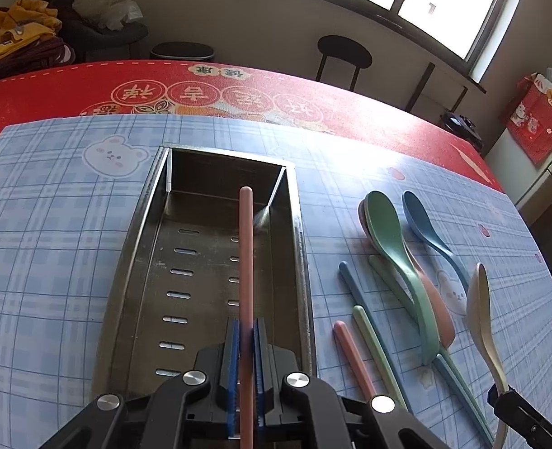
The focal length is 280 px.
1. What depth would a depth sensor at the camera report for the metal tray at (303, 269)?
14.5 cm
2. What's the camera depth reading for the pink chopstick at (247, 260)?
12.0 cm
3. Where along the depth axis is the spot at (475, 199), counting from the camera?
40.2 cm
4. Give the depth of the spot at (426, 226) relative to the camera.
26.2 cm
